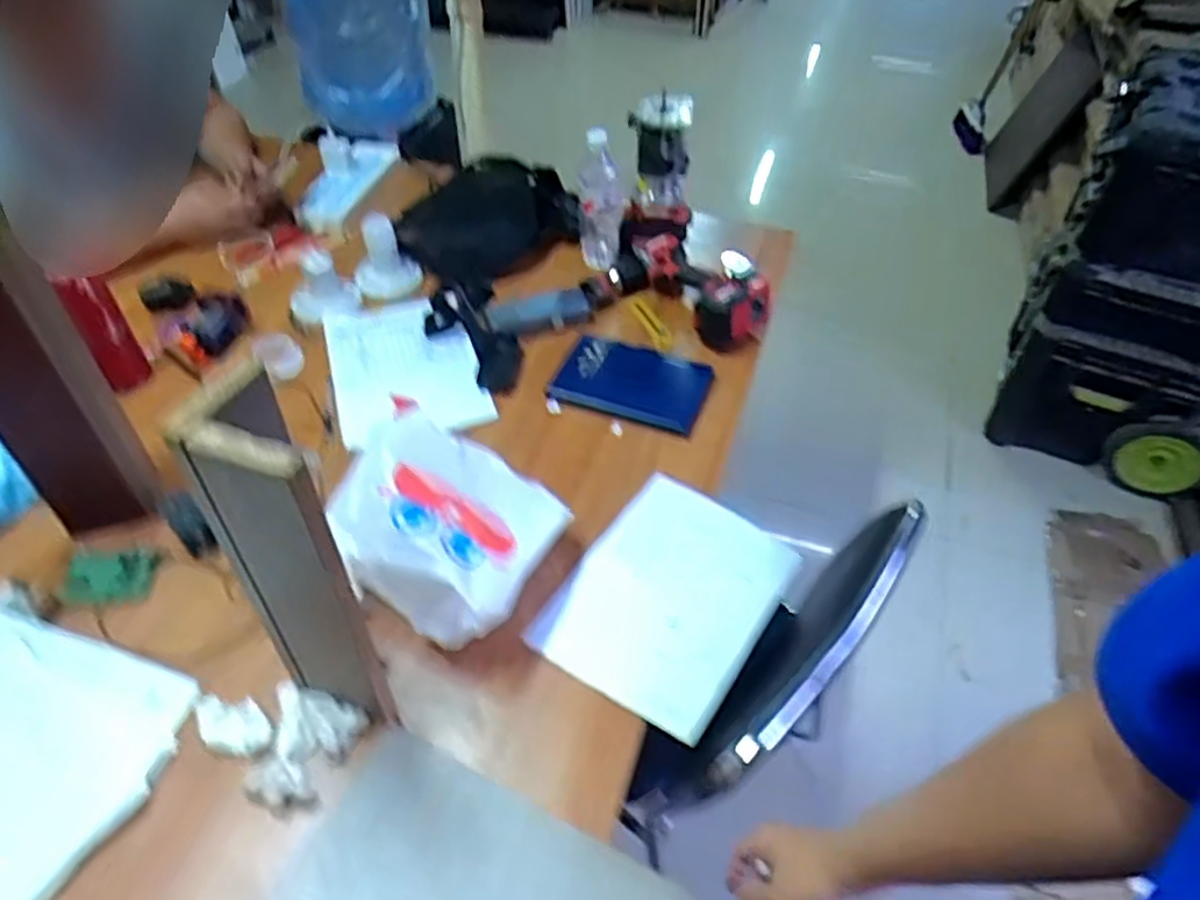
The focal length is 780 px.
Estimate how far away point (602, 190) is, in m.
1.270
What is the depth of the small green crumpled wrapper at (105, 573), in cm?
90.0
